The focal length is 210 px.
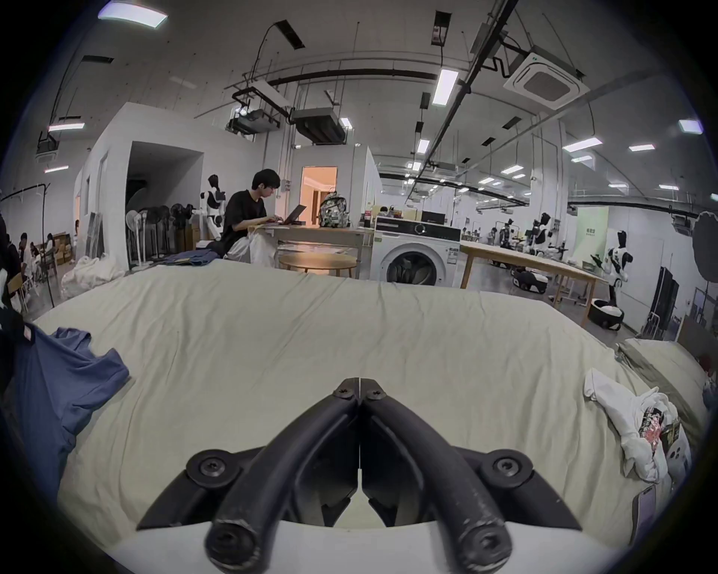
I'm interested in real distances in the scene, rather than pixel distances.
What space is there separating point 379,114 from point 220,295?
8554 mm

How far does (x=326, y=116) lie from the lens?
3.98m

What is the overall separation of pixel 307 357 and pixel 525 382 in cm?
43.4

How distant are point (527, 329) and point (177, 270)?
1.36 meters

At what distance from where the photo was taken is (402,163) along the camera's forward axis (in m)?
7.58

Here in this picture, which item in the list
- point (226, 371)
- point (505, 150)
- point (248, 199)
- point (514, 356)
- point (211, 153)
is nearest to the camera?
point (226, 371)

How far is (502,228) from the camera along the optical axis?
563.0 cm

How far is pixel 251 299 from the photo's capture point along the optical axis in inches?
22.96

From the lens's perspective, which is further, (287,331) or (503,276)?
(503,276)

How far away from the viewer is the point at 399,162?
7587 mm

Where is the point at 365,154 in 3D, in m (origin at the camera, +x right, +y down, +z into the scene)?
(0.209, -3.963, 5.554)

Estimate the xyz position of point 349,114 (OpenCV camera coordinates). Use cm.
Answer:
(-34.9, -640.6, 618.6)

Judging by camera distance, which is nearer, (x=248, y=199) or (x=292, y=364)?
(x=292, y=364)

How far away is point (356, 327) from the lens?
497 mm

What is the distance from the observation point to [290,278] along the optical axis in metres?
0.81

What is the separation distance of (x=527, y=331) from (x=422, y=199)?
819.0 centimetres

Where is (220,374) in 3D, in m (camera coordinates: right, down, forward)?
(-0.233, 0.147, 0.291)

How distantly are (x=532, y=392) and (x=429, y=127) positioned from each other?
9.35 meters

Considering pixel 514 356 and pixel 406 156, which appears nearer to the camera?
pixel 514 356

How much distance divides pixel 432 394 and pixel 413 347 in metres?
0.13

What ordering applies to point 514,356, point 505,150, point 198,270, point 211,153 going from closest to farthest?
1. point 514,356
2. point 198,270
3. point 211,153
4. point 505,150

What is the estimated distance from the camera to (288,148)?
5.36m

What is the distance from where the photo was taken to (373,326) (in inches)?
19.98
